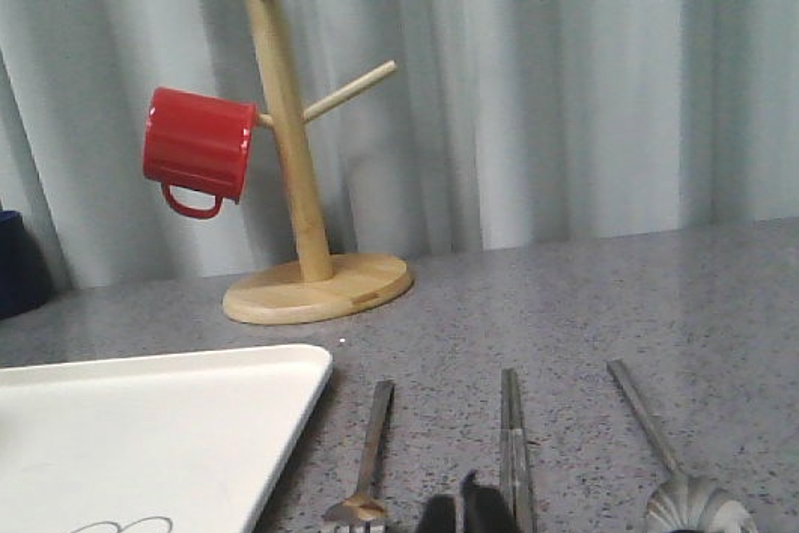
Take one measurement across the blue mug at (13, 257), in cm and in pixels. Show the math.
Real size: about 8.7 cm
Opposite edges: (13, 211), (13, 315)
Size in the image = 315 - 211 = 104 px
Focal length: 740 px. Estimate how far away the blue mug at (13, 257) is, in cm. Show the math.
Distance from the camera = focal length * real size / size in the image = 740 * 8.7 / 104 = 61.9 cm
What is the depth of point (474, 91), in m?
0.62
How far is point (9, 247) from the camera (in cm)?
62.3
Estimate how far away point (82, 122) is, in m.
0.65
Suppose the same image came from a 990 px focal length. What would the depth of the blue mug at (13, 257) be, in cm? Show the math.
Distance from the camera = focal length * real size / size in the image = 990 * 8.7 / 104 = 82.8 cm
